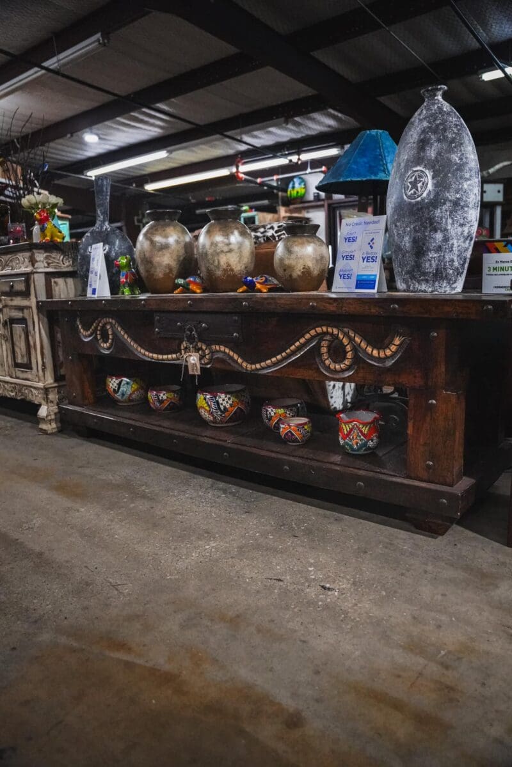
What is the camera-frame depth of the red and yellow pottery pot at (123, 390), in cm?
265.0
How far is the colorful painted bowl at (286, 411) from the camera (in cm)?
211.7
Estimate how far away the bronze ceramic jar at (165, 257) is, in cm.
236.3
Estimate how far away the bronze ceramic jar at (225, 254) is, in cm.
215.8
